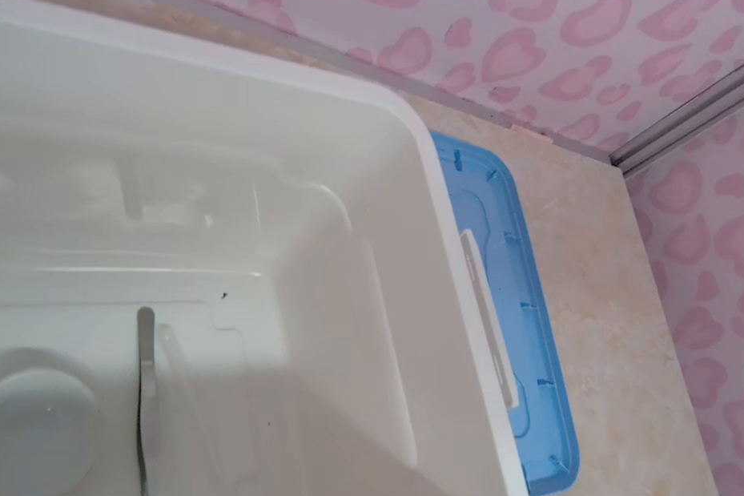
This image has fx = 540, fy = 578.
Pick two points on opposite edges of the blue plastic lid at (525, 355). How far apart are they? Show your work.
Actual size ~ 33.9 cm
Edge pixels: (469, 144), (562, 490)
Size in the image = sqrt((562 - 469)**2 + (490 - 144)**2) = 358 px
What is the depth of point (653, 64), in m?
0.645
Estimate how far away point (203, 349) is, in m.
0.366
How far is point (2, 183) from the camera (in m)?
0.261
